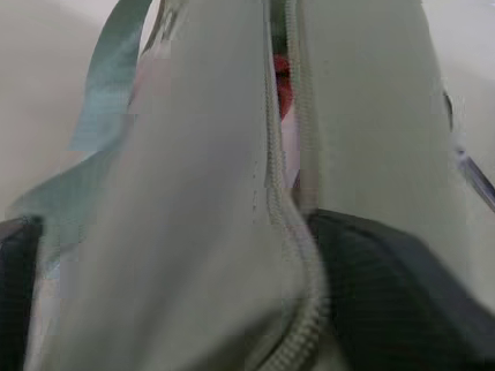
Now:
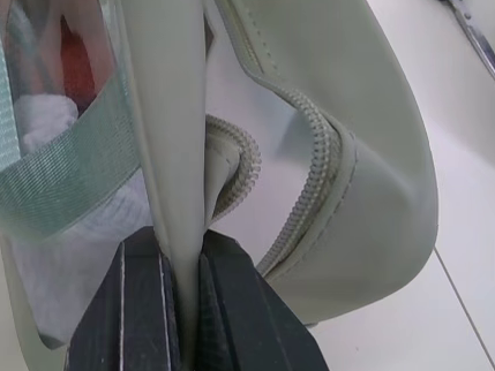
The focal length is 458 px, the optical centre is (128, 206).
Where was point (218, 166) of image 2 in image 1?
moved
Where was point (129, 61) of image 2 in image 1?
moved
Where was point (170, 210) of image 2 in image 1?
moved
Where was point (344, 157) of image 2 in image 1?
moved
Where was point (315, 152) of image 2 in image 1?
moved
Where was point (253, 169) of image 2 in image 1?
moved
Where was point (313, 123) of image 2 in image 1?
moved
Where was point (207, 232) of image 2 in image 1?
on the gripper
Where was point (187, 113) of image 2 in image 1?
moved
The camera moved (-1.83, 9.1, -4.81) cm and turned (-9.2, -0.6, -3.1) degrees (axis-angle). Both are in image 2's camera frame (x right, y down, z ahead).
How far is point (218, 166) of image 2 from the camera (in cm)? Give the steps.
In image 1: it moved, so can't triangulate
Depth by eye ~ 8.5 cm
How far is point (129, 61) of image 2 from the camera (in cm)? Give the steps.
In image 1: it moved, so can't triangulate
Depth by eye ~ 8.4 cm
